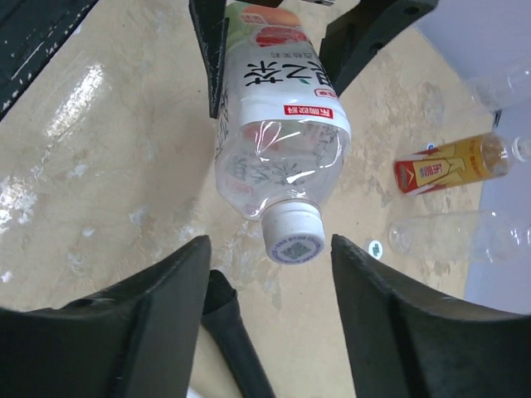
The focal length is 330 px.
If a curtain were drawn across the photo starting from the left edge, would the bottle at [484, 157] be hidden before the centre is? no
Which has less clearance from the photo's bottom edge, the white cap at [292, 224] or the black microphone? the black microphone
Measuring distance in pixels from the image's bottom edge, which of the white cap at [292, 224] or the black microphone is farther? the white cap
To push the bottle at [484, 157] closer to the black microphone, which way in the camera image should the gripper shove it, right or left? left
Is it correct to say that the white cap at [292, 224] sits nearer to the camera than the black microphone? yes
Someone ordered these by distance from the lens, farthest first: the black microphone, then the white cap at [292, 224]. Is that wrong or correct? correct
